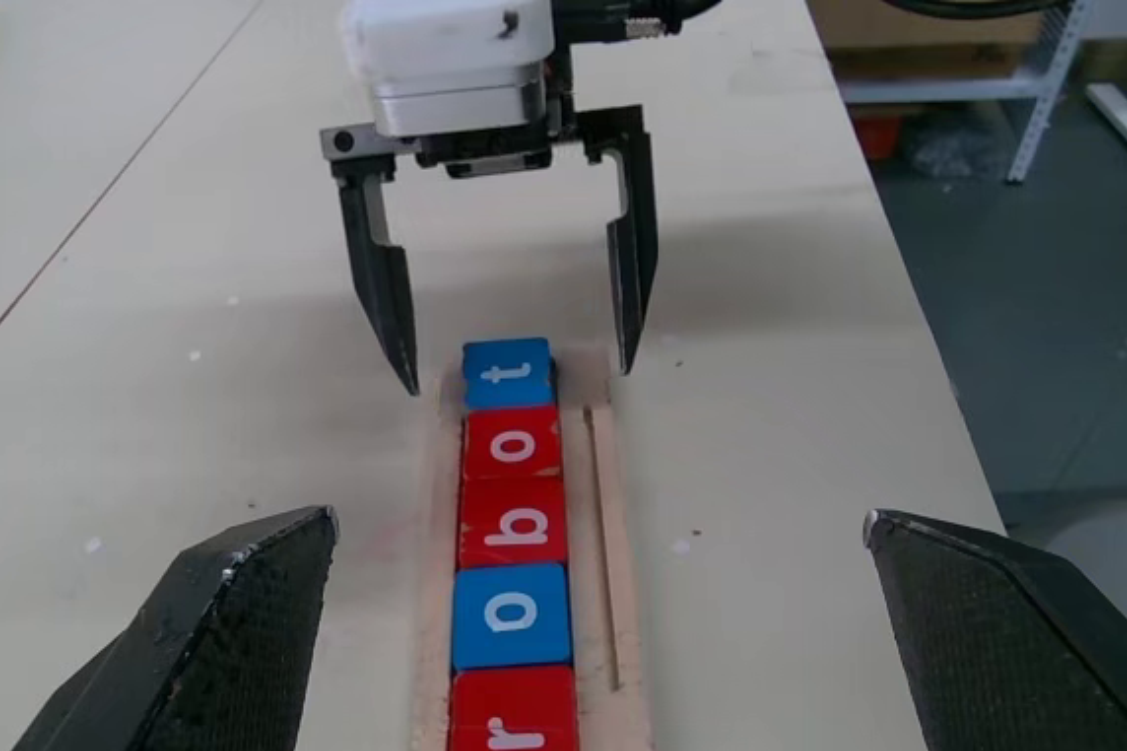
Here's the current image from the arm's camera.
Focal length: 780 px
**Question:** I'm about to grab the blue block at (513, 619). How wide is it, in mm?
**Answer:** Roughly 31 mm

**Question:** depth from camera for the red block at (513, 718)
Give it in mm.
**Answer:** Roughly 189 mm

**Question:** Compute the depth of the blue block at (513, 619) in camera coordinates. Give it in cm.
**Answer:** Roughly 20.6 cm

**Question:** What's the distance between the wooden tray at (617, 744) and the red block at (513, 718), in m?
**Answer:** Roughly 0.026 m

